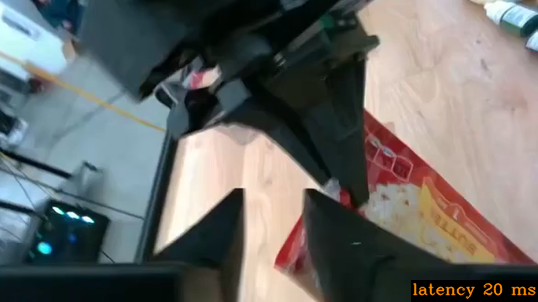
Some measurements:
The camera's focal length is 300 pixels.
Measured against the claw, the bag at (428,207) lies right.
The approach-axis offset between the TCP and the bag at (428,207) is three centimetres.
